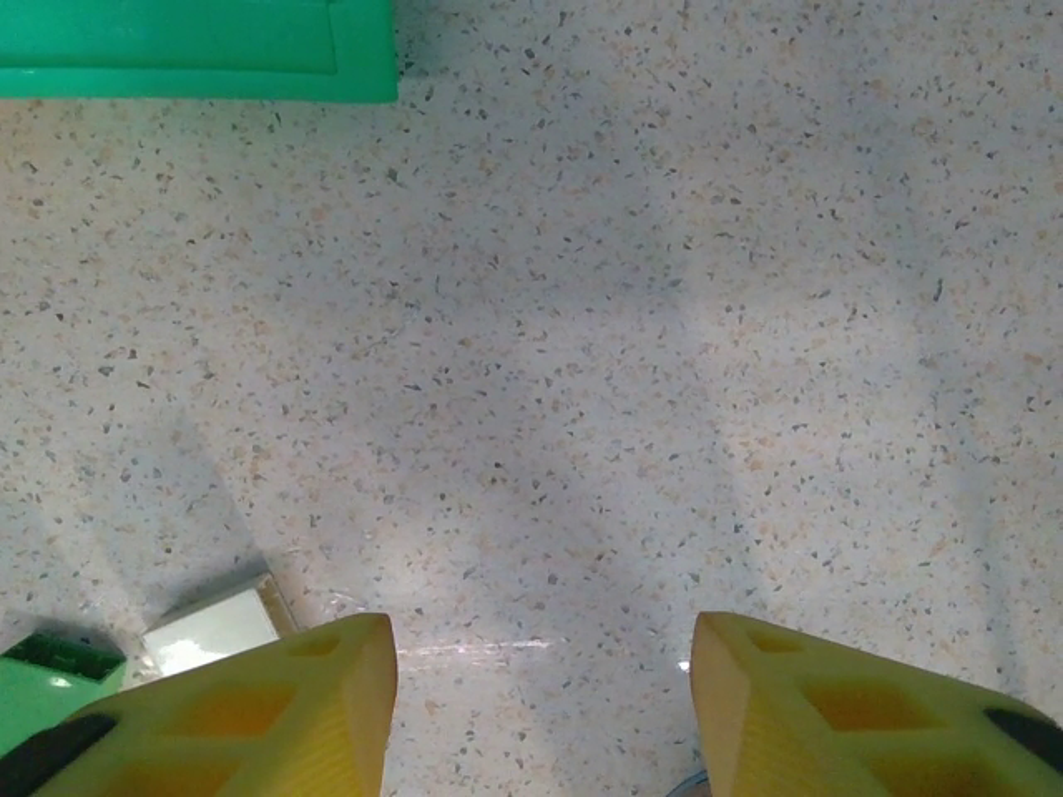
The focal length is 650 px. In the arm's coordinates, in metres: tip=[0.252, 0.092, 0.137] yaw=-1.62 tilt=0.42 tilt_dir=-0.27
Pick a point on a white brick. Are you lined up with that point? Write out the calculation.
White brick: pixel (208, 631)
Spot straight below the gripper: (505, 490)
Gap right in the picture ~ -0.093 m
Gap up in the picture ~ -0.039 m
Picture right, in the arm's axes = (cos(yaw), sin(yaw)) = (cos(-1.62), sin(-1.62)) = (-0.049, -0.999)
Picture up, in the arm's axes = (-sin(yaw), cos(yaw)) = (0.999, -0.049)
Move = gap right * picture right + gap up * picture up = -0.093 * (-0.049, -0.999) + (-0.039) * (0.999, -0.049) = (-0.034, 0.095) m
Goal = tip + move = (0.252, 0.092) + (-0.034, 0.095) = (0.218, 0.187) m
Distance to move = sqrt((-0.034)**2 + 0.095**2) = 0.101 m
Lined up (within 0.02 m)? 0.101 >= 0.02, so no
